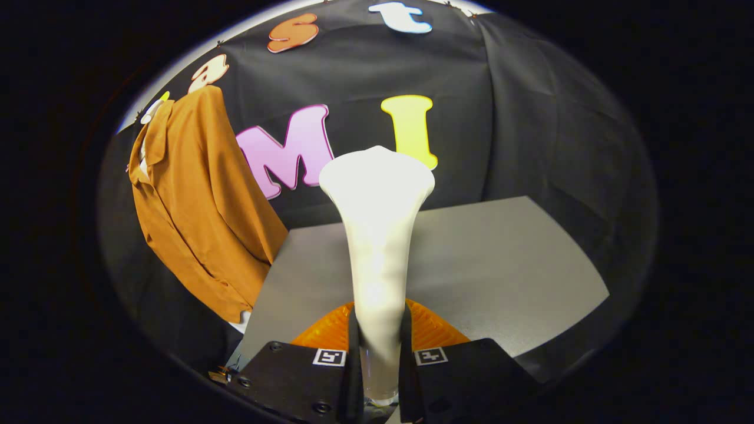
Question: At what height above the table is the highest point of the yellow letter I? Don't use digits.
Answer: Twenty-six centimetres

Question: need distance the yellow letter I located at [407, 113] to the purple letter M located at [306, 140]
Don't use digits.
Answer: Thirty-four centimetres

